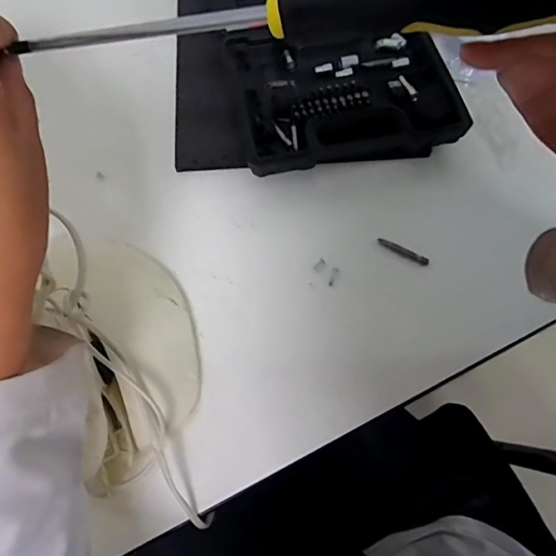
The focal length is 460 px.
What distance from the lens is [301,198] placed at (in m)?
0.43

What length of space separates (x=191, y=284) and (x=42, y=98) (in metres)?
0.26

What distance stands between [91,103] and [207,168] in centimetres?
15.5

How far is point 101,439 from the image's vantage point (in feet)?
0.92

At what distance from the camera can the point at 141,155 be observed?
456 mm

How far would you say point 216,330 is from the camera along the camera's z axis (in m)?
0.39

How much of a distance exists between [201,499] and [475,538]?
0.30 m

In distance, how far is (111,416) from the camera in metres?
0.34

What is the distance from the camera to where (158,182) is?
0.44 m

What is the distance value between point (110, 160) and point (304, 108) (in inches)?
7.68

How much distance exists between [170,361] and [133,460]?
7.3 cm

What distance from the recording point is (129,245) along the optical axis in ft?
1.36

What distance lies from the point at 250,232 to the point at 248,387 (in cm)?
13.9

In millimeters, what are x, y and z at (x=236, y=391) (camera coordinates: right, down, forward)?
(-33, 91, 371)

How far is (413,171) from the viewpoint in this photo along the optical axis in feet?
1.39

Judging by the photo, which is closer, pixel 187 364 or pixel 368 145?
pixel 187 364

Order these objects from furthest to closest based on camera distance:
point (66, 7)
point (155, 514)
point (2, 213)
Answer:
point (66, 7)
point (155, 514)
point (2, 213)

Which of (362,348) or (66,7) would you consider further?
(66,7)

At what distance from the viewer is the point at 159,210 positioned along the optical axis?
0.43 m

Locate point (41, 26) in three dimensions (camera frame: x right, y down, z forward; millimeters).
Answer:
(-324, -344, 616)

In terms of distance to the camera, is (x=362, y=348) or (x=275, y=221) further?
(x=275, y=221)

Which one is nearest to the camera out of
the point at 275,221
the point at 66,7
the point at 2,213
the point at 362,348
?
the point at 2,213

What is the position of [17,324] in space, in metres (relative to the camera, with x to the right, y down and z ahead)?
(-0.094, 0.017, 0.163)
